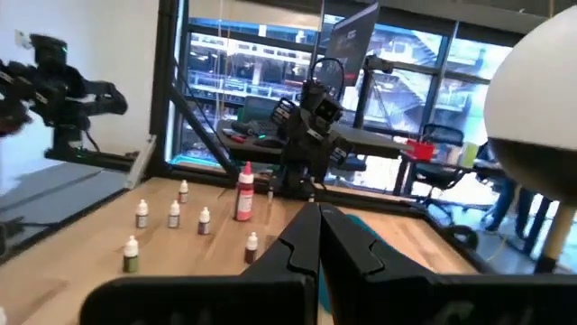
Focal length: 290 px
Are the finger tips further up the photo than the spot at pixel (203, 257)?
yes
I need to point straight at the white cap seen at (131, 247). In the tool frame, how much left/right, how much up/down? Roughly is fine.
22 cm left and 18 cm down
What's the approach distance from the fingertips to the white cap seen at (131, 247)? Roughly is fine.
22 cm
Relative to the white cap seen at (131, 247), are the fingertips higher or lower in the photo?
higher
